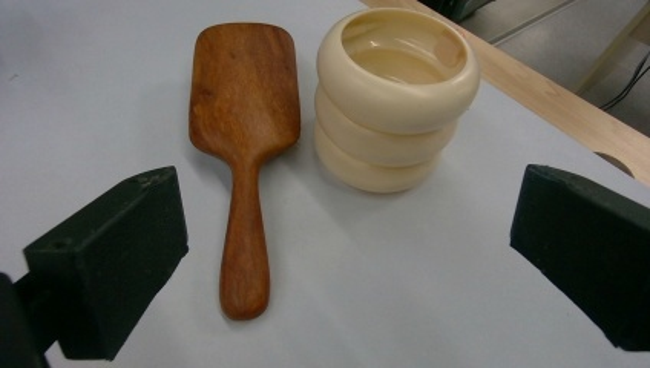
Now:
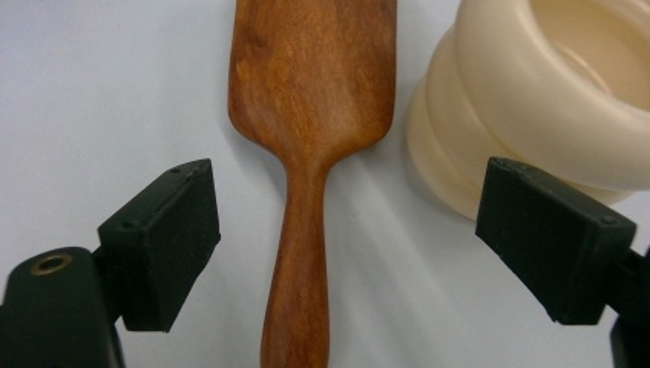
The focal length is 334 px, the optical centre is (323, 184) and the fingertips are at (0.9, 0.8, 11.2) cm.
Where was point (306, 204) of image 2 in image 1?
[245, 185]
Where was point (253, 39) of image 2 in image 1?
[204, 91]
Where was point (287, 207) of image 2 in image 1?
[232, 191]
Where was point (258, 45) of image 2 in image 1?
[207, 94]
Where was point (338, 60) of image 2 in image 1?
[259, 98]
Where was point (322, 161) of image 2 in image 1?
[254, 157]
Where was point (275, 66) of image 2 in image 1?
[219, 104]
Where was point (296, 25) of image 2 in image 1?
[231, 81]
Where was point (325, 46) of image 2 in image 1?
[250, 91]
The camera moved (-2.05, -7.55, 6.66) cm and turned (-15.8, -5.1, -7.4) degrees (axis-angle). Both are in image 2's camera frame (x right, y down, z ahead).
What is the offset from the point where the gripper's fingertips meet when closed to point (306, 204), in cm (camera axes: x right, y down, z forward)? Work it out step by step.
In image 1: (245, 185)
Lens distortion: small
With the camera's turn undone = (245, 185) rotated by (15.8, 5.1, 7.4) degrees = (280, 83)
Shift in y = 83 − 204 = -121 px
Pixels from centre = 83 − 184 = -101 px
Depth = (focal length × move down − pixels from centre × move ahead) / shift = (334 × (-7.55) − (-101) × 6.66) / (-121) = (-2521.7 − (-672.66)) / (-121) = -1849.04 / (-121) = 15.3 cm
Right of the camera = (x − centre x) × depth / focal length = (306 − 323) × 15.3 / 334 = -0.8 cm
Down from the camera = (y − centre y) × depth / focal length = (204 − 184) × 15.3 / 334 = 0.9 cm
From the fingertips = (right, down, depth) − fingertips = (-0.8, 0.9, 15.3) − (0.9, 0.8, 11.2) = (-1.7, 0.1, 4.1) cm
If I closed now, would that point be between the fingertips? no
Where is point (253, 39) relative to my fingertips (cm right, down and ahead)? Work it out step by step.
In image 1: (204, 91)
Lens distortion: small
With the camera's turn undone = (204, 91) rotated by (15.8, 5.1, 7.4) degrees = (244, -30)
Shift in y = -30 − 39 = -69 px
Pixels from centre = -30 − 184 = -214 px
Depth = (focal length × move down − pixels from centre × move ahead) / shift = (334 × (-7.55) − (-214) × 6.66) / (-69) = (-2521.7 − (-1425.24)) / (-69) = -1096.46 / (-69) = 15.9 cm
Right of the camera = (x − centre x) × depth / focal length = (253 − 323) × 15.9 / 334 = -3.3 cm
Down from the camera = (y − centre y) × depth / focal length = (39 − 184) × 15.9 / 334 = -6.9 cm
From the fingertips = (right, down, depth) − fingertips = (-3.3, -6.9, 15.9) − (0.9, 0.8, 11.2) = (-4.2, -7.7, 4.7) cm
If I closed now, would that point be between the fingertips? no
